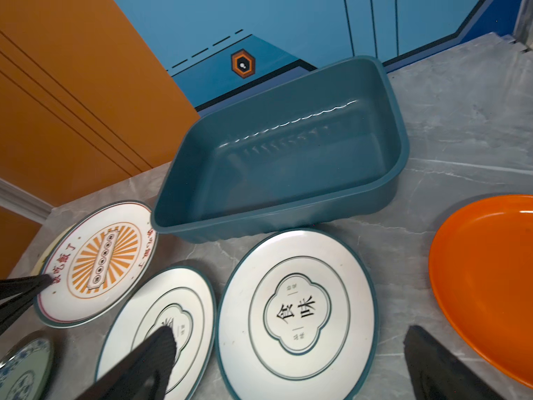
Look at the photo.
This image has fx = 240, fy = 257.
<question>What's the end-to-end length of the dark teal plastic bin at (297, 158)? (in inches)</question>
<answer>Around 13.9 in.</answer>
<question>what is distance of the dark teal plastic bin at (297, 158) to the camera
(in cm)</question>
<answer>Around 38.7 cm.</answer>
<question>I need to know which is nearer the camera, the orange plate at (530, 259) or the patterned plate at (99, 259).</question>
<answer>The orange plate.</answer>
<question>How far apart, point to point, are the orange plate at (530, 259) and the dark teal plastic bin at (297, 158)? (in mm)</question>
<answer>Around 292 mm.</answer>
